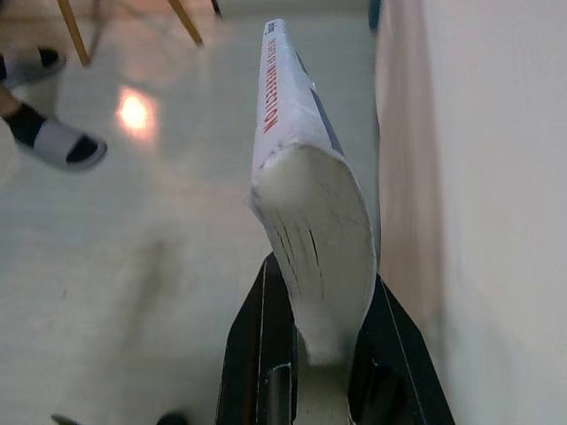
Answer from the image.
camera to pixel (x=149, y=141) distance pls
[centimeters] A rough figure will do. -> 96 cm
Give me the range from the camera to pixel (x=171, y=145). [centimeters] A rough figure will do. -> 94 cm
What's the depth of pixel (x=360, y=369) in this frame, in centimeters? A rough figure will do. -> 7 cm
